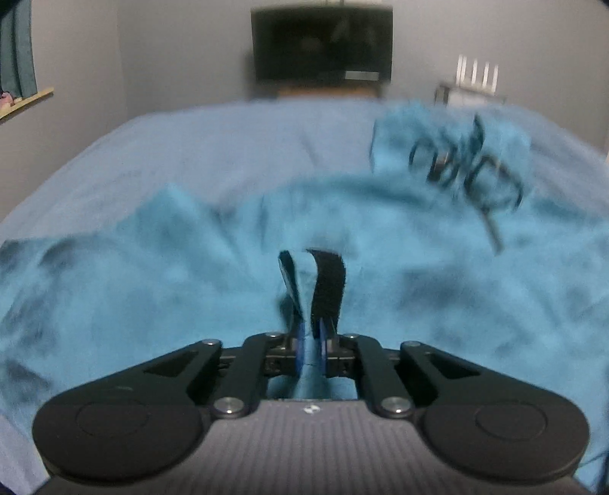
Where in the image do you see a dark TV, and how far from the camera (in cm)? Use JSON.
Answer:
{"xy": [322, 45], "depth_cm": 139.6}

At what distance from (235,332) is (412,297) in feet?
0.478

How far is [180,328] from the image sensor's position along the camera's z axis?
0.187 m

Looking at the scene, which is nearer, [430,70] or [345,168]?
[345,168]

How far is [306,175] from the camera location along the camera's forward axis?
413 mm

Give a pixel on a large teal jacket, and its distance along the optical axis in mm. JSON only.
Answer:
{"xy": [418, 281], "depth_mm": 246}

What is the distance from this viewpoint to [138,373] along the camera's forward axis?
2.61 inches

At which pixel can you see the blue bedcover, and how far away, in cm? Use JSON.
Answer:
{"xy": [213, 152], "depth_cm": 49.4}

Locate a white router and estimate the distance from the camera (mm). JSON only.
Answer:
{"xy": [475, 82], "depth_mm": 1453}

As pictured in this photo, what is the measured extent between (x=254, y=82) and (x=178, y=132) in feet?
4.584

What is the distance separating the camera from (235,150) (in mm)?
493

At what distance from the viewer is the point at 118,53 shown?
1509 millimetres

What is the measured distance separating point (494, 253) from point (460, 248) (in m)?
0.044

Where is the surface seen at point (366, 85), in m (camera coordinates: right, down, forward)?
(0.359, -1.066, 1.602)

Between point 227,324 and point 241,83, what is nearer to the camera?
point 227,324

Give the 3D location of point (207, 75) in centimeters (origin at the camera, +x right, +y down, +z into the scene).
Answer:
(-74.0, -127.2, 169.2)

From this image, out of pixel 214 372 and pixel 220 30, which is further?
pixel 220 30

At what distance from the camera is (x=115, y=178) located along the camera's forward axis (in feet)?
1.466

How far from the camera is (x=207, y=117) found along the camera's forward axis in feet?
2.273

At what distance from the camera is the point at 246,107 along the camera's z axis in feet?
2.434

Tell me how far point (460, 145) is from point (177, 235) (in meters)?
0.408
